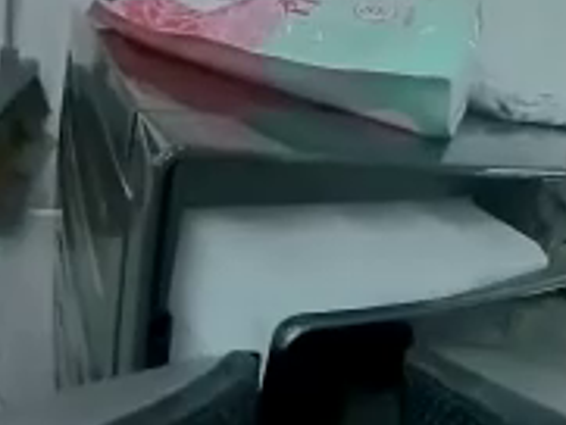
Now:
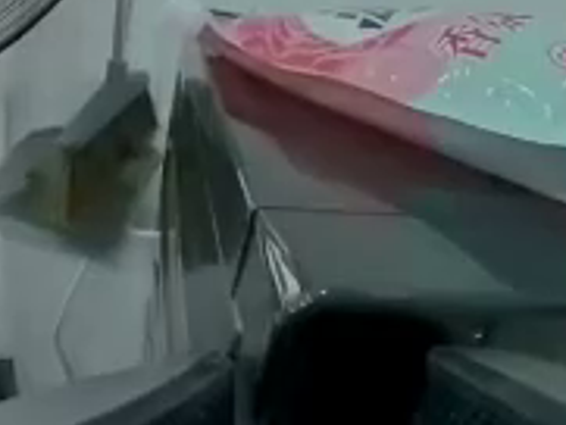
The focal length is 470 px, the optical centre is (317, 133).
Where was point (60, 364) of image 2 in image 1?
out of view
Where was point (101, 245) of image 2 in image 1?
[4, 226]
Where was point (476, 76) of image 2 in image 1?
[301, 28]
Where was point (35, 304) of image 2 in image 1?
out of view
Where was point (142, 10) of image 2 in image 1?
out of view
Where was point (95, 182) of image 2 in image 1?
out of view
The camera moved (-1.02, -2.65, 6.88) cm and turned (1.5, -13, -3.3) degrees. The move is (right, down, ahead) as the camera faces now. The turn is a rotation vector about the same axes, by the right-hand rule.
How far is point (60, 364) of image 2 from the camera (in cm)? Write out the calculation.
In image 1: out of view, so can't triangulate
Depth by eye ≈ 68.0 cm
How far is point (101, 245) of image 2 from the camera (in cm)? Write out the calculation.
In image 1: (4, 226)
Lens distortion: too large to triangulate
Depth by eye ≈ 59.9 cm
